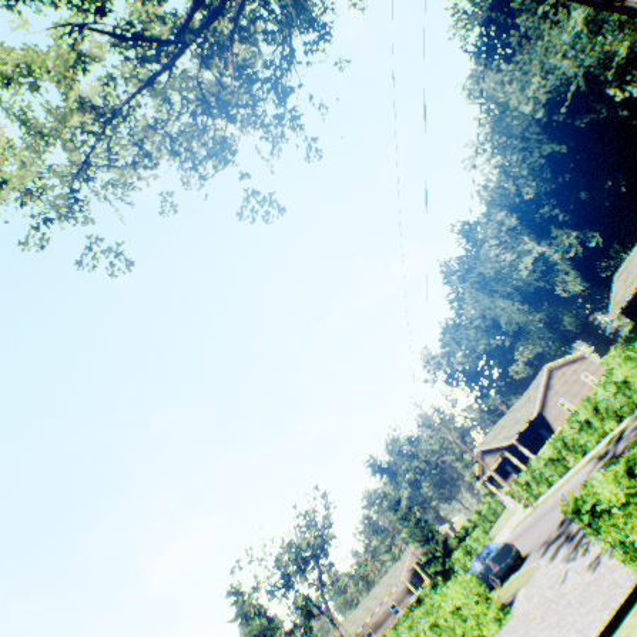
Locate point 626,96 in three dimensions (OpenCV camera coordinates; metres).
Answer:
(27.52, -20.13, 40.05)

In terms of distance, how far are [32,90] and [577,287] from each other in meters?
62.5

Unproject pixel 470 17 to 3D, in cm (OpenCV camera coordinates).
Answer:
(1879, -3737, 5386)

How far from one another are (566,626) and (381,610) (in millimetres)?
68430

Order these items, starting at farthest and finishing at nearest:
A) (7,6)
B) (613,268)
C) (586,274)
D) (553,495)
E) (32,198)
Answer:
(586,274), (613,268), (553,495), (32,198), (7,6)

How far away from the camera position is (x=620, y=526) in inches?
388

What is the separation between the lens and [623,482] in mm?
9073

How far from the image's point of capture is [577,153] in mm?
46389

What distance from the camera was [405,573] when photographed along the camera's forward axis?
69082 mm

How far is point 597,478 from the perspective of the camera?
9.81 m

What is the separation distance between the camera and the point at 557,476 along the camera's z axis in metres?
37.2

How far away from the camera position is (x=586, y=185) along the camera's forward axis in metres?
49.0

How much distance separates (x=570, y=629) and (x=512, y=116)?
1972 inches

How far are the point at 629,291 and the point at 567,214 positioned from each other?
52.6 ft

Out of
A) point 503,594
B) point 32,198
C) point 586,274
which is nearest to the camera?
point 32,198

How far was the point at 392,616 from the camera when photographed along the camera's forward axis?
7022cm

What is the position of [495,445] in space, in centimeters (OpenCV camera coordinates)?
(1781, 1249, 4795)

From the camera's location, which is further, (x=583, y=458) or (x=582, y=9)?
(x=582, y=9)

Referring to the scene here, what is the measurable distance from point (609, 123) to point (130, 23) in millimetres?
50431

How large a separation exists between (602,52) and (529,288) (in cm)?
3933

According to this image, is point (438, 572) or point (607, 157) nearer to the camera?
point (607, 157)

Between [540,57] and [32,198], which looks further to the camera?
[540,57]

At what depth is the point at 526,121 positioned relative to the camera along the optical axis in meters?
48.3
